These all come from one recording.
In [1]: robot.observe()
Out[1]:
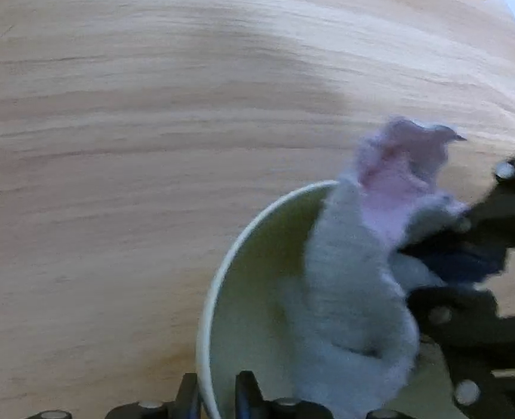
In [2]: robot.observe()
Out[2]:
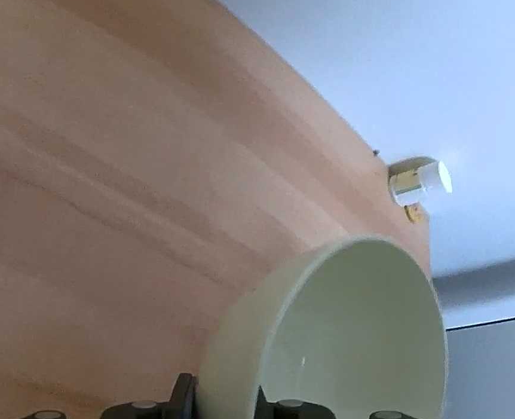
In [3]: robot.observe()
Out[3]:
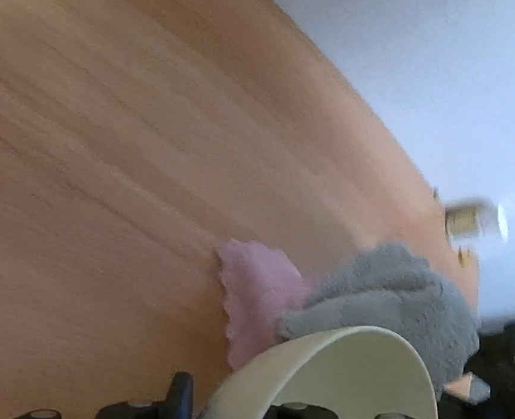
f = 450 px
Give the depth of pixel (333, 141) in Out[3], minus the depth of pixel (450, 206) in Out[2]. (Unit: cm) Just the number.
-23.1
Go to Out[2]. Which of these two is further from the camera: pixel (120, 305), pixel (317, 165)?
pixel (317, 165)
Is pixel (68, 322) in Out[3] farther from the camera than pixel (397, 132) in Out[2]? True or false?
False
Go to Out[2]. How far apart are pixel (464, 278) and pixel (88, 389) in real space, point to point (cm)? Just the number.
68.9
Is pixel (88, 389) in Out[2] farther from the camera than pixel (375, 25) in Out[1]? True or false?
False
